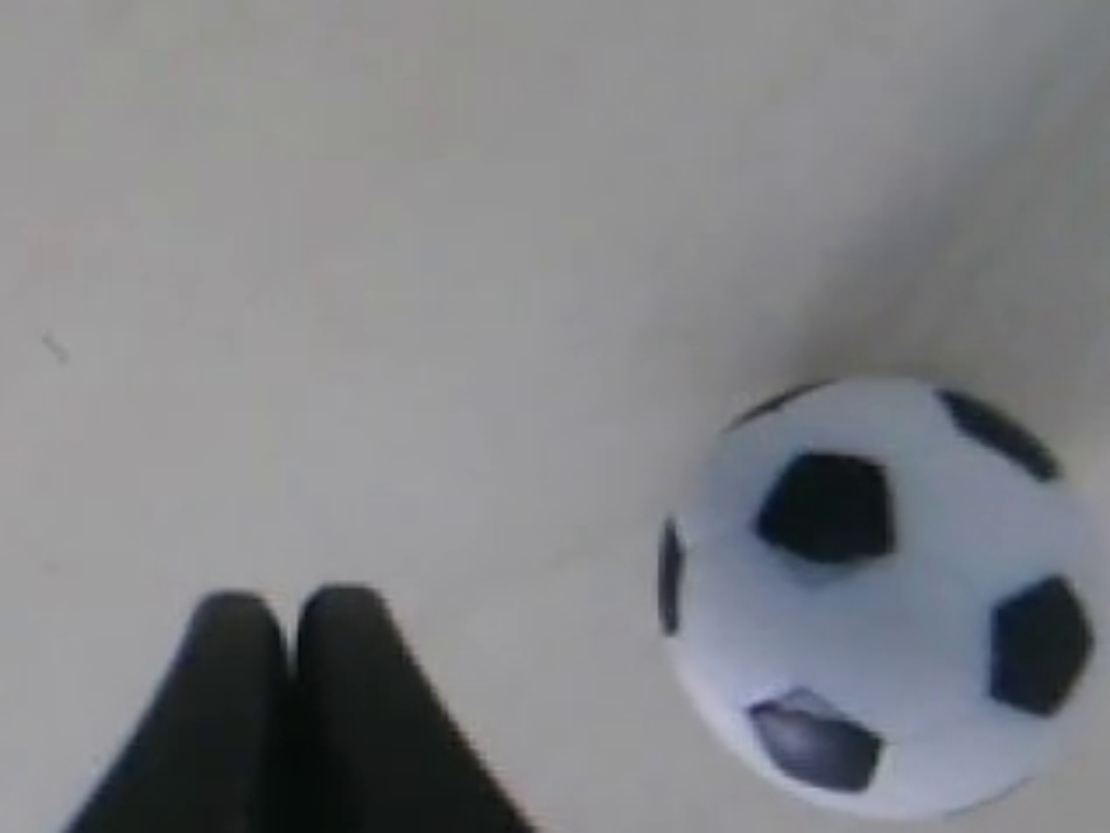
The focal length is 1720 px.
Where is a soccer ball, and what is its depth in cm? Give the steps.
Pixel: (880, 596)
Opposite edges: (878, 379), (878, 817)
Size in the image = 817 − 379 = 438 px
Actual size ≈ 3.4 cm
Depth = focal length × actual size ÷ size in the image = 1720 × 3.4 ÷ 438 = 13.4 cm
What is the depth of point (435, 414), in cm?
16.3
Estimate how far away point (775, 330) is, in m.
0.156
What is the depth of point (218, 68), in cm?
15.2
